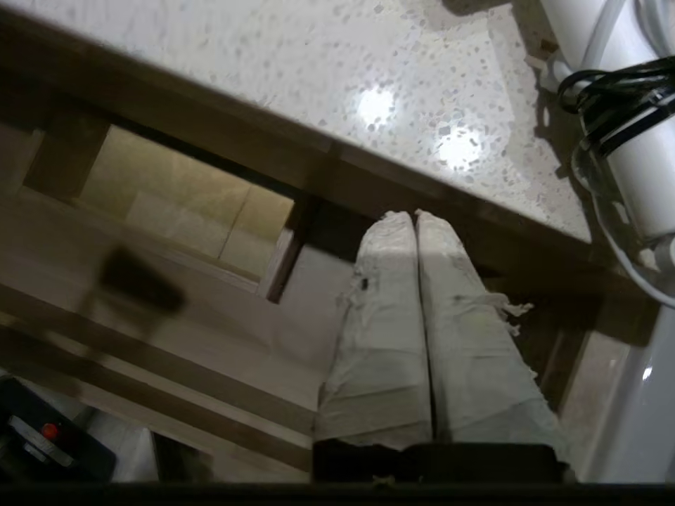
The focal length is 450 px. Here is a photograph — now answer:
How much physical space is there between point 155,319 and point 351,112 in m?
0.68

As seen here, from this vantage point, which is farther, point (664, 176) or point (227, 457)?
point (227, 457)

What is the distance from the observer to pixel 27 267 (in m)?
0.81

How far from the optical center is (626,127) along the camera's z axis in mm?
173

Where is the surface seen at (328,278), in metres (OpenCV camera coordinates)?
(-0.014, 0.046, 0.800)

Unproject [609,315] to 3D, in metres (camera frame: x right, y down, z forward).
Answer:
(0.296, 0.068, 0.466)

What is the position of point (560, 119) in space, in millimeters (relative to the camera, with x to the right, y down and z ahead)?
(117, -70, 228)

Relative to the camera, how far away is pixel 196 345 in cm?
79.9

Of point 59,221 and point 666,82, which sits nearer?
point 666,82

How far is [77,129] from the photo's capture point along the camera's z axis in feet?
2.54

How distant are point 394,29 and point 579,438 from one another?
0.45 metres

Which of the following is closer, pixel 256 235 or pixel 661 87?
pixel 661 87

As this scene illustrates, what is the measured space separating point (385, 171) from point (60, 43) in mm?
205

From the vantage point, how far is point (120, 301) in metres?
0.81

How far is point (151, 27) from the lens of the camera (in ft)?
0.79

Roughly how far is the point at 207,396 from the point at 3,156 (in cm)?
55.3

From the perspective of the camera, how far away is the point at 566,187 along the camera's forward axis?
22.5cm

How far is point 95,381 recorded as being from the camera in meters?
0.64

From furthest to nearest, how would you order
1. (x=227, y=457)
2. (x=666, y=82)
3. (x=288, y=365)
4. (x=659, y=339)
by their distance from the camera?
(x=288, y=365)
(x=227, y=457)
(x=659, y=339)
(x=666, y=82)

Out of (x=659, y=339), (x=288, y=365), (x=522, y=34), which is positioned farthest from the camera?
(x=288, y=365)

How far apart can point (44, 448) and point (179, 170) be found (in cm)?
53.5

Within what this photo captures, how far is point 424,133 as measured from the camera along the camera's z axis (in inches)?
9.05

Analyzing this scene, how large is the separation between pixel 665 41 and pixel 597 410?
1.344 feet
